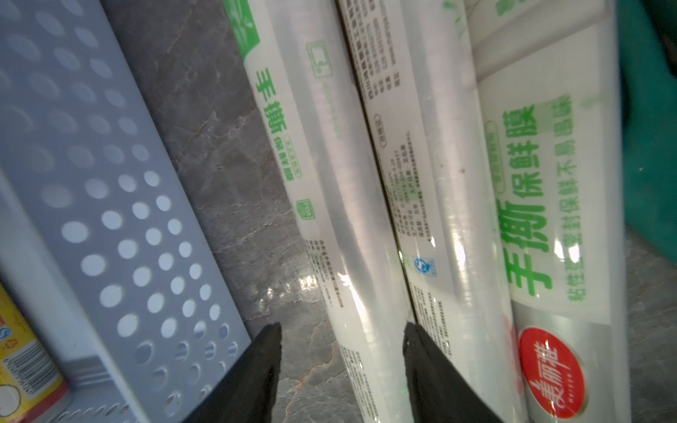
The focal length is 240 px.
Along the gripper's pointing direction, how far is the fingertip plane from the white roll located at (x=329, y=220), in centimeters? Leave out the unit.
2.8
Based on this wrist cam shot, is the neighbour roll located at (x=431, y=182) left of where the TCP is now?
Nope.
Shift the hand to face the white roll located at (x=329, y=220): how much over and up or down, in centimeters? Leave out the unit. Use signs: + is right and down.
[-0.5, -3.6]
From the fingertips, how far forward (along the gripper axis) is the neighbour roll located at (x=431, y=182), in centimeters? Leave out the unit.
2.8
